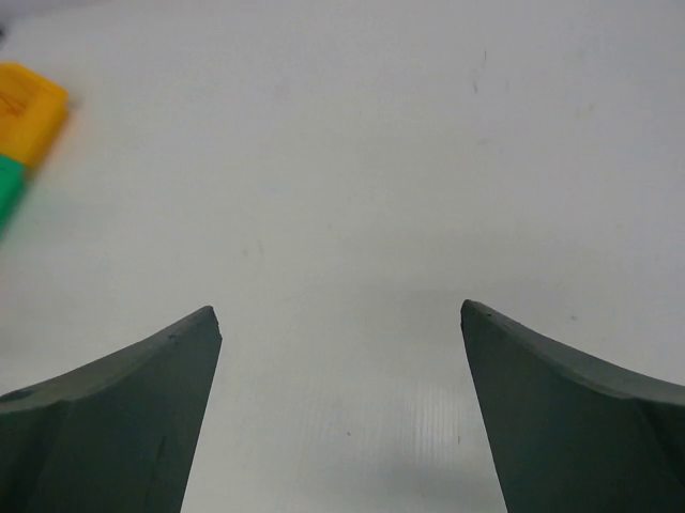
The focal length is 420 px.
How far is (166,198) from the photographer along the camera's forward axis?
463 millimetres

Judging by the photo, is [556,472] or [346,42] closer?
[556,472]

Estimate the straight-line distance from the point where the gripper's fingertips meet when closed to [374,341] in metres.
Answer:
0.189

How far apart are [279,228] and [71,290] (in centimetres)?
24.4

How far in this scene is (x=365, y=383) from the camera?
1.049 feet

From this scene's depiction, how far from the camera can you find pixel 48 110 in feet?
1.790

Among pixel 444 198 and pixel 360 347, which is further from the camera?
pixel 444 198

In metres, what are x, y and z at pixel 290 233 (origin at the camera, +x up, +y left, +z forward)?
(0.027, 0.050, 0.397)

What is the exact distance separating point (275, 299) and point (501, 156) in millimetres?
237

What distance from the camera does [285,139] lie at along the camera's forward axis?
450 millimetres

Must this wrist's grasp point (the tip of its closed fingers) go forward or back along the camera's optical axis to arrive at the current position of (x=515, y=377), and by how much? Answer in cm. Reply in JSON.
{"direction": "back", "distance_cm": 4.6}

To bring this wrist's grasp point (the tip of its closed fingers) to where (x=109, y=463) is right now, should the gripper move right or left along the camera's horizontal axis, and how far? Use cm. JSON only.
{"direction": "left", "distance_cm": 4.3}

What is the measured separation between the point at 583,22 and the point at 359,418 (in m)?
0.427

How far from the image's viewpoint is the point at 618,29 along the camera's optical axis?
39.1 cm

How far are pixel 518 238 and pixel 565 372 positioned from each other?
0.271 m

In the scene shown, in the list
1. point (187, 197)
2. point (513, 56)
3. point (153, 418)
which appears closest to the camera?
point (153, 418)

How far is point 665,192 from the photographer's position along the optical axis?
0.316 metres

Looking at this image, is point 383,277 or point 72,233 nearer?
point 383,277

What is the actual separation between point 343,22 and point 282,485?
49.8cm

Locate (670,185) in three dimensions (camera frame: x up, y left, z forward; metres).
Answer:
(0.059, -0.251, 0.318)

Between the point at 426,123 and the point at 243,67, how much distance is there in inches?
10.24

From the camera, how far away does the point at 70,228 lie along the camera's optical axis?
1.595ft

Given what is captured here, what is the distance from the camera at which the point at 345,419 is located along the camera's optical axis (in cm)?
31.2

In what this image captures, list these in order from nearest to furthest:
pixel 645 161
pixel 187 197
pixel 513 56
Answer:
pixel 645 161 → pixel 513 56 → pixel 187 197

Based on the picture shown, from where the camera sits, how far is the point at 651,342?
27.8 cm

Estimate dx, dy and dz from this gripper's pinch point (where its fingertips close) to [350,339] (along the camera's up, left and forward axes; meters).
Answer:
(-0.045, -0.007, 0.188)

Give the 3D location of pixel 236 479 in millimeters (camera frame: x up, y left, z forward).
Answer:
(-166, 82, 316)
